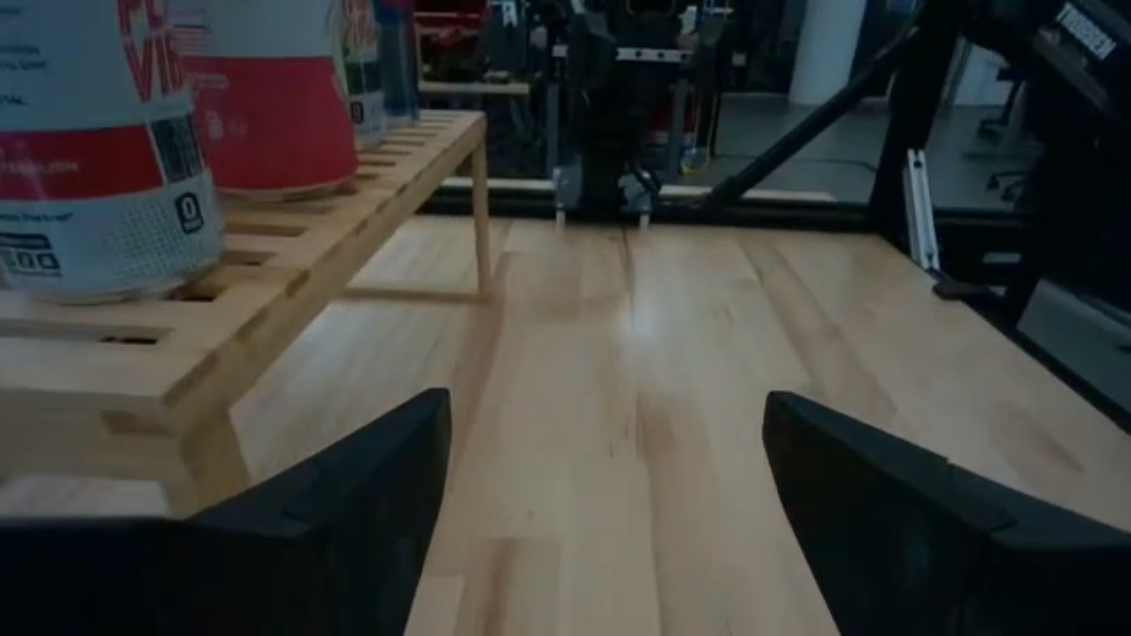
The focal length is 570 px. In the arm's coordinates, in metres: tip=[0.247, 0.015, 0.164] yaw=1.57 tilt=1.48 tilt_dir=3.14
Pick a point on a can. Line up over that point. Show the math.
Can: at (112, 228)
Where the gripper would land: below the picture
Error right in the picture ≈ -0.133 m
Error up in the picture ≈ 0.058 m
Picture right, in the arm's axes = (cos(yaw), sin(yaw)) = (cos(1.57), sin(1.57)) = (0.001, 1.000)
Picture up, in the arm's axes = (-sin(yaw), cos(yaw)) = (-1.000, 0.001)
Move = error right * picture right + error up * picture up = -0.133 * (0.001, 1.000) + 0.058 * (-1.000, 0.001) = (-0.058, -0.133) m
New position = tip + move = (0.247, 0.015) + (-0.058, -0.133) = (0.189, -0.118) m
Distance to move = sqrt((-0.058)^2 + (-0.133)^2) = 0.145 m
Lined up before the move (within 0.02 m)? 0.145 >= 0.02, so no
